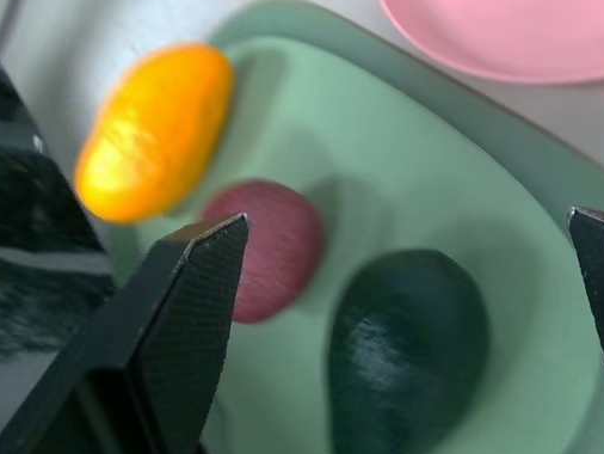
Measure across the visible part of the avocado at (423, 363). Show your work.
Real size: about 5.3 cm
Endpoints: (328, 363), (485, 363)
Apparent size = 485 - 328 = 157 px
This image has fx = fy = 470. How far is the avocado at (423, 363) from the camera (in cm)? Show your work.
Distance from the camera = focal length * real size / apparent size = 470 * 5.3 / 157 = 15.9 cm
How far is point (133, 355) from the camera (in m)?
0.057
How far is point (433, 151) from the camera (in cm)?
21.6
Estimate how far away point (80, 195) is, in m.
0.259
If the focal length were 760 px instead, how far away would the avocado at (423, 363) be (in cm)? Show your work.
Distance from the camera = focal length * real size / apparent size = 760 * 5.3 / 157 = 25.7 cm
